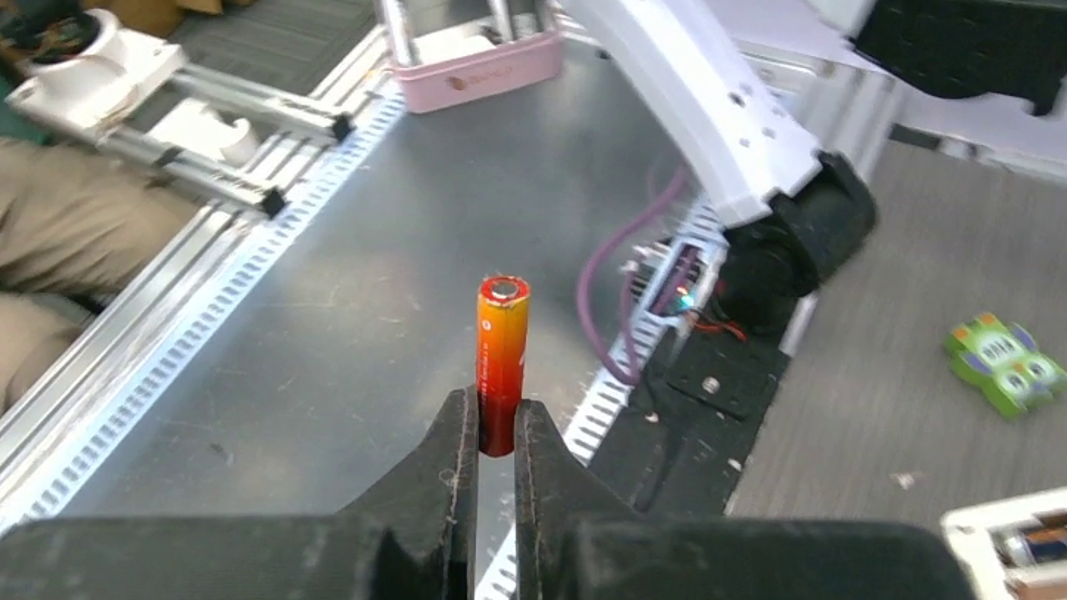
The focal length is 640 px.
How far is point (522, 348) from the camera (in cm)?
13.1
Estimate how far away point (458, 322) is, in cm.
56.2
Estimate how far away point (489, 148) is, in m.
0.665
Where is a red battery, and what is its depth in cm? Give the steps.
Location: (506, 290)
Endpoints: (495, 455), (505, 277)
Span in pixels = √((505 − 495)² + (455 − 277)²) = 178 px
Physical span ≈ 3.7 cm
Distance = focal length × physical span ÷ span in pixels = 640 × 3.7 ÷ 178 = 13.3 cm
